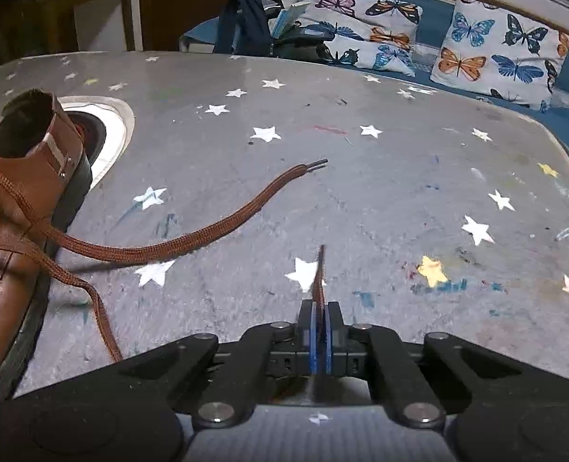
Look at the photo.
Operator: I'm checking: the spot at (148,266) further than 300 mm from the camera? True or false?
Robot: false
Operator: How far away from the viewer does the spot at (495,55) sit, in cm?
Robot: Around 120.9 cm.
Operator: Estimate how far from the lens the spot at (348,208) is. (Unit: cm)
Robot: Maybe 23.3 cm.
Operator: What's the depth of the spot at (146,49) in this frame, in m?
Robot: Its depth is about 2.183 m.
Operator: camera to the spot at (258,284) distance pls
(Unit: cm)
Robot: I'd estimate 18.7 cm.
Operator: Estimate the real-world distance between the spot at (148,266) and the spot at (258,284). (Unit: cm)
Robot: About 6.6 cm.
